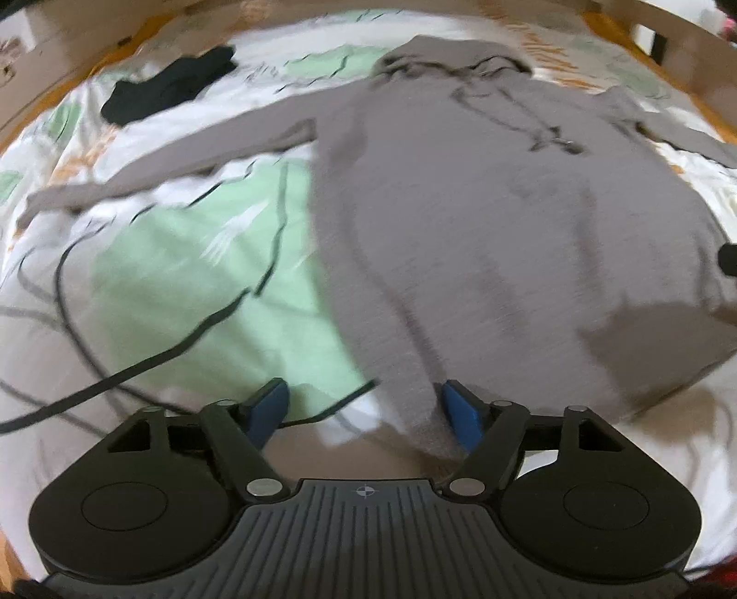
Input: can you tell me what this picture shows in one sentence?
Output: a black gripper with blue tips is over a grey long-sleeved garment spread out on a patterned sheet, with a black cable and a small black item off to the left.
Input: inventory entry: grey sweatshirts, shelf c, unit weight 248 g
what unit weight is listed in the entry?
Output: 248 g
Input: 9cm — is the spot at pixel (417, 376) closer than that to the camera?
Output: no
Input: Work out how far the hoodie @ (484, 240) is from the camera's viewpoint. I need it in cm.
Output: 21.3
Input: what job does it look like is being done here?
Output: probably folding or handling clothes
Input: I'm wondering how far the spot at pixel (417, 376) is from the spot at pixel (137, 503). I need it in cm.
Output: 12.8
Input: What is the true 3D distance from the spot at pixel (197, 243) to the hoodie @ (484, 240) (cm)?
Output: 21.0
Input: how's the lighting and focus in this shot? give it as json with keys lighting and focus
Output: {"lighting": "bright, with some soft shadows", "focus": "a bit soft overall"}
